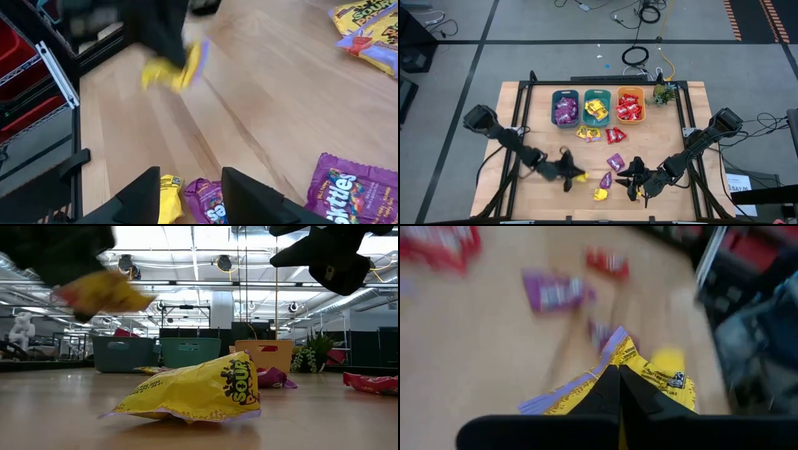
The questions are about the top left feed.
Horizontal alignment with the purple packet at pixel column 207, row 209 requires moving which way, left or right? Format: JSON
Answer: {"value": "right"}
Would a move to the left bring the gripper in line with the small yellow packet at pixel column 169, row 206? Format: JSON
Answer: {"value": true}
how far forward must the claw go to be level with the purple packet at pixel column 207, row 209
Give it in cm. Format: JSON
Answer: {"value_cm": 9.1}
how far ahead along the gripper direction is the small yellow packet at pixel column 169, row 206
Give it in cm. Format: JSON
Answer: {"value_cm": 9.0}
